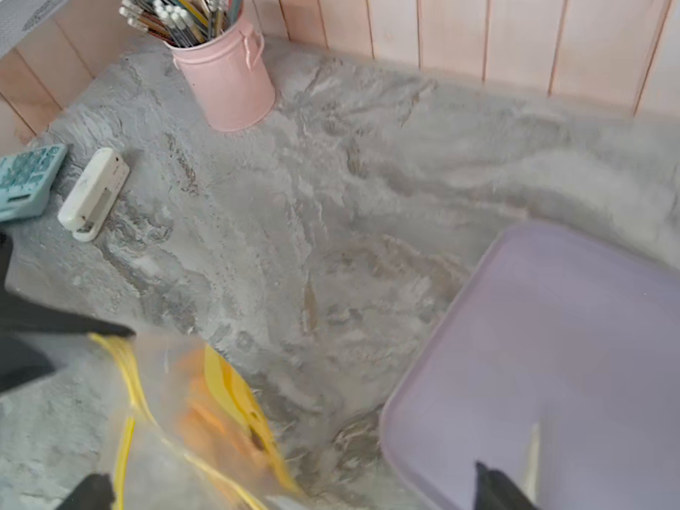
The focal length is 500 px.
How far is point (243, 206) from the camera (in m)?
0.529
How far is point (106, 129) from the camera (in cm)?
68.3
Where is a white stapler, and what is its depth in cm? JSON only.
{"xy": [86, 205], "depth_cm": 55.5}
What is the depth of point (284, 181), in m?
0.534
